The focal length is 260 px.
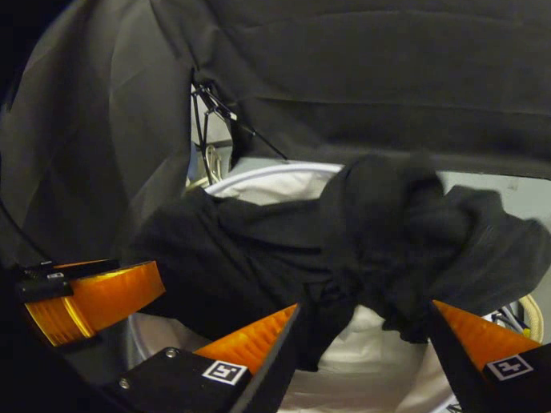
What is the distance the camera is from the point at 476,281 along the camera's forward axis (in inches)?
5.24

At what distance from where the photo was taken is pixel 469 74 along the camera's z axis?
20.62 inches

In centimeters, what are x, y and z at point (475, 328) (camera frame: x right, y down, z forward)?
(8.9, 7.2, 8.3)

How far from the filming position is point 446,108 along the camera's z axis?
2.218 feet

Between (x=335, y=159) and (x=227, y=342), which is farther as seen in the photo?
(x=335, y=159)

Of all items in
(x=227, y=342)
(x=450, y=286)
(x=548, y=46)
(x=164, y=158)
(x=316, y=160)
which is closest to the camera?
(x=227, y=342)

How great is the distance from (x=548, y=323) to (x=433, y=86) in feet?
2.86

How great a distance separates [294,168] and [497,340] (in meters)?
0.35

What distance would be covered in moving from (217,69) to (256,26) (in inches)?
10.91

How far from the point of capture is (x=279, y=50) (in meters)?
0.73

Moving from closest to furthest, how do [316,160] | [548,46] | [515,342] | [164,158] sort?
[515,342] → [548,46] → [164,158] → [316,160]

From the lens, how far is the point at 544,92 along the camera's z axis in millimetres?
405

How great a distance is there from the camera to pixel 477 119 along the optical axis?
0.65 metres

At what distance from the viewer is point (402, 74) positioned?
64.3 centimetres

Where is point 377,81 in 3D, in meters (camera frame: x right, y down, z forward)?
(0.308, -0.476, 0.703)

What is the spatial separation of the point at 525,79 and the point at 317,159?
0.93 m

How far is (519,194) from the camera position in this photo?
2.252 ft

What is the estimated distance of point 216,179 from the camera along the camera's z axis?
1185 millimetres

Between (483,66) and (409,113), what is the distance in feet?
1.12

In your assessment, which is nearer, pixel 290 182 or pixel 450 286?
pixel 450 286

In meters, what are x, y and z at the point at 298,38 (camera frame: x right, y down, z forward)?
(0.021, -0.611, 0.663)

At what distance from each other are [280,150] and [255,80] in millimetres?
406

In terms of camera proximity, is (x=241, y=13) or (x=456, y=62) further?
(x=241, y=13)
